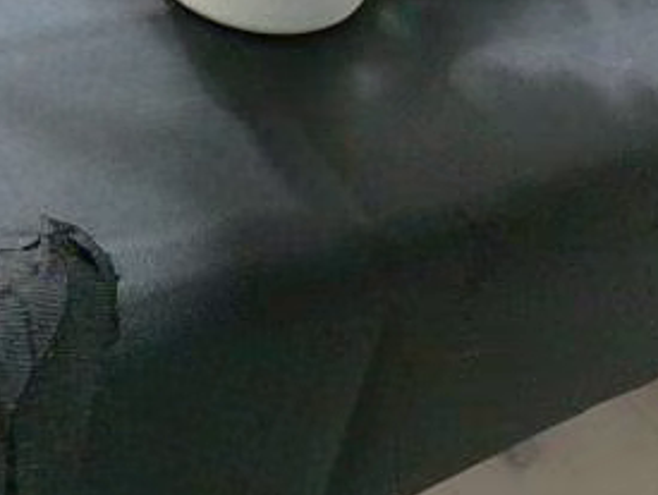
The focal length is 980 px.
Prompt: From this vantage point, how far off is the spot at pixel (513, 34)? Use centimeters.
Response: 22.7 cm

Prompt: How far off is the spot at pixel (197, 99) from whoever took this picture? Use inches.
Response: 7.6 in

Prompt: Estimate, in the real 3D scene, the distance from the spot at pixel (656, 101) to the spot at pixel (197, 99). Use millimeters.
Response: 106 mm

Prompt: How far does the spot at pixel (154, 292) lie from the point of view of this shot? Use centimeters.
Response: 16.0 cm

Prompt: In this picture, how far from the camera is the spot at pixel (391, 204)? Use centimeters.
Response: 18.3 cm

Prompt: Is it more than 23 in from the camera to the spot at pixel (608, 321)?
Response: no

